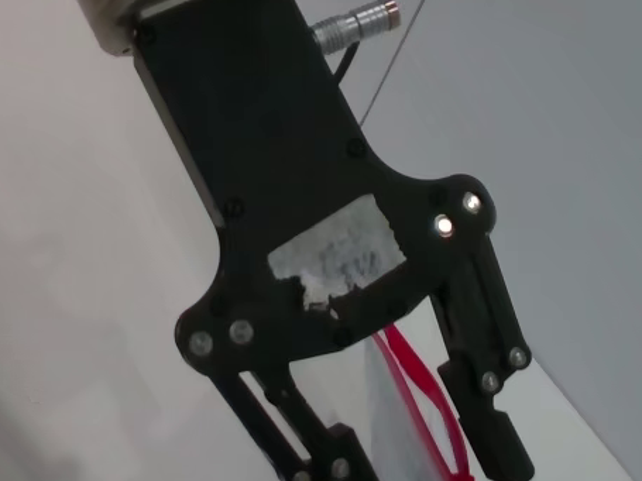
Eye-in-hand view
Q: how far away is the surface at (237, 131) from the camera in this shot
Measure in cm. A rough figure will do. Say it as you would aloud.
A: twenty centimetres
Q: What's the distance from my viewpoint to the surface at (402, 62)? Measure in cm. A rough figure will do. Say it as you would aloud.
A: sixty-nine centimetres
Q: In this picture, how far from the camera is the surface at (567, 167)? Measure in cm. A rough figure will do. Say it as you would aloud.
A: fifty-eight centimetres
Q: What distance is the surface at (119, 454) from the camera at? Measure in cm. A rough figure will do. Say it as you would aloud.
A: forty-one centimetres
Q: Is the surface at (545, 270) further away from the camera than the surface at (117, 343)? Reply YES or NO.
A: YES
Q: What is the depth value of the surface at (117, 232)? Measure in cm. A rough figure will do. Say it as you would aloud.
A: fifty-one centimetres
